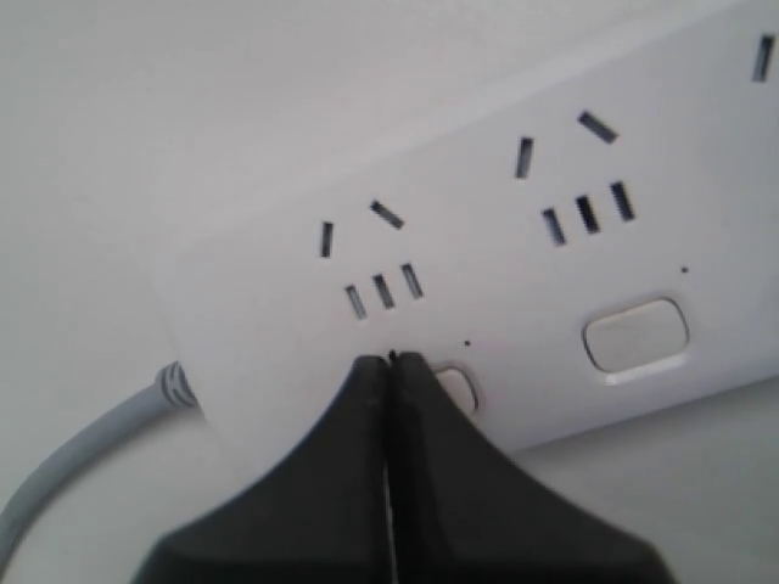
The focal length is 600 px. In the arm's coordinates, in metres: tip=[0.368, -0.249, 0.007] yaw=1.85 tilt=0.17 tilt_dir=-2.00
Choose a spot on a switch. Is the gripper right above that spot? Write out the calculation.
Switch: pixel (460, 387)
Where the gripper would land: (412, 351)
Gap right in the image ≈ 0.013 m
Gap up in the image ≈ 0.008 m, after correcting for the viewing angle (in raw pixels, the point is below the landing spot)
Image right, in the arm's axes = (cos(yaw), sin(yaw)) = (cos(1.85), sin(1.85)) = (-0.276, 0.961)
Image up, in the arm's axes = (-sin(yaw), cos(yaw)) = (-0.961, -0.276)
Move = gap right · image right + gap up · image up = 0.013 · (-0.276, 0.961) + 0.008 · (-0.961, -0.276) = (-0.011, 0.010) m
Goal = tip + move = (0.368, -0.249) + (-0.011, 0.010) = (0.357, -0.239) m
Distance to move = √((-0.011)² + 0.010²) = 0.015 m
Lined up (within 0.02 m)? 0.015 < 0.02, so yes
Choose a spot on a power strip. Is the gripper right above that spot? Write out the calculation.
Power strip: pixel (511, 262)
Where the gripper would land: (412, 351)
Gap right in the image ≈ 0.022 m
Gap up in the image ≈ 0.031 m
Image right, in the arm's axes = (cos(yaw), sin(yaw)) = (cos(1.85), sin(1.85)) = (-0.276, 0.961)
Image up, in the arm's axes = (-sin(yaw), cos(yaw)) = (-0.961, -0.276)
Move = gap right · image right + gap up · image up = 0.022 · (-0.276, 0.961) + 0.031 · (-0.961, -0.276) = (-0.036, 0.013) m
Goal = tip + move = (0.368, -0.249) + (-0.036, 0.013) = (0.332, -0.236) m
Distance to move = √((-0.036)² + 0.013²) = 0.038 m
Lined up (within 0.02 m)? 0.038 ≥ 0.02, so no
